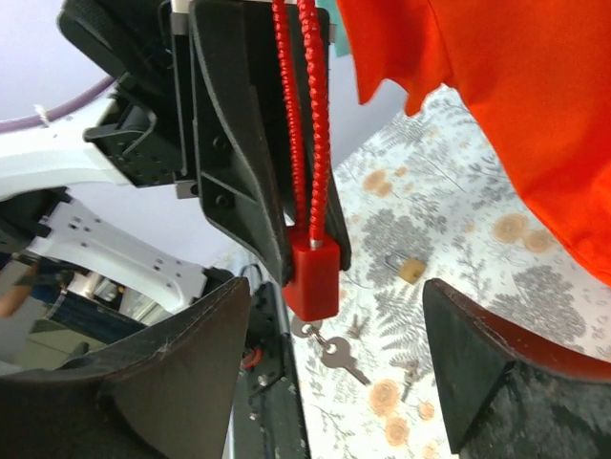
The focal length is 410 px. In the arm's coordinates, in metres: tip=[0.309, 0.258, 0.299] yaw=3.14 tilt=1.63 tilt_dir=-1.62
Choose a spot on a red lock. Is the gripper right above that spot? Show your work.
Red lock: at (310, 292)
Where the gripper would land: below the picture
Offset right in the picture ≈ -0.014 m
Offset up in the picture ≈ 0.004 m
Picture right, in the arm's axes = (cos(yaw), sin(yaw)) = (cos(3.14), sin(3.14)) = (-1.000, 0.002)
Picture up, in the arm's axes = (-sin(yaw), cos(yaw)) = (-0.002, -1.000)
Move = offset right × picture right + offset up × picture up = -0.014 × (-1.000, 0.002) + 0.004 × (-0.002, -1.000) = (0.014, -0.004) m
Target = tip + move = (0.309, 0.258) + (0.014, -0.004) = (0.323, 0.254) m
Length of the move = √(0.014² + (-0.004)²) = 0.015 m
Lined up (within 0.02 m)? 0.015 < 0.02, so yes
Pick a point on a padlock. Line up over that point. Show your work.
Padlock: at (410, 267)
Where the gripper would land: below the picture
Offset right in the picture ≈ -0.111 m
Offset up in the picture ≈ 0.248 m
Picture right, in the arm's axes = (cos(yaw), sin(yaw)) = (cos(3.14), sin(3.14)) = (-1.000, 0.002)
Picture up, in the arm's axes = (-sin(yaw), cos(yaw)) = (-0.002, -1.000)
Move = offset right × picture right + offset up × picture up = -0.111 × (-1.000, 0.002) + 0.248 × (-0.002, -1.000) = (0.111, -0.248) m
Target = tip + move = (0.309, 0.258) + (0.111, -0.248) = (0.420, 0.010) m
Length of the move = √(0.111² + (-0.248)²) = 0.272 m
Lined up before moving (within 0.02 m)? 0.272 ≥ 0.02, so no
